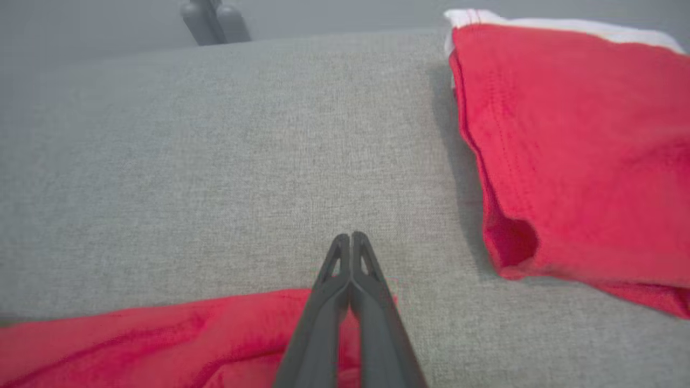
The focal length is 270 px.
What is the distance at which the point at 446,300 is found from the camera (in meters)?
0.121

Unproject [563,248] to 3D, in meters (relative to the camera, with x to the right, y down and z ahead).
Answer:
(0.074, 0.011, 0.087)

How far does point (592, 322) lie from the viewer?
0.379ft

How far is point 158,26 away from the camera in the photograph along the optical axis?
0.459 meters

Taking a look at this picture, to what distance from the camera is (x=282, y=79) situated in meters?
0.187

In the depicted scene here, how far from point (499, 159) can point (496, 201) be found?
2.0 centimetres

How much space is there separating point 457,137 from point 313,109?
91mm

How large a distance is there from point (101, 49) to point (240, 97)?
0.561 m

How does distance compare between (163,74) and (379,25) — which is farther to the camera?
(379,25)

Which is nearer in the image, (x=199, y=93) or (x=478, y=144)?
(x=478, y=144)

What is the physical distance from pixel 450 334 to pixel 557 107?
0.114 metres

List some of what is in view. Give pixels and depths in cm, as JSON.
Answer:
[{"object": "folded red garment", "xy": [572, 151], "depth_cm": 10.9}]

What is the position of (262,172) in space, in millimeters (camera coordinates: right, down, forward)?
(-46, -25, 153)

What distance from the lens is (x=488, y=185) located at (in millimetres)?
110

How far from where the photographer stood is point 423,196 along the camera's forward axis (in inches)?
5.54

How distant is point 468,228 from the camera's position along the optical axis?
0.436 ft

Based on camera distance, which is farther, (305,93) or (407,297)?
(305,93)

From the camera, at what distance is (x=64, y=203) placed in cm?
15.2
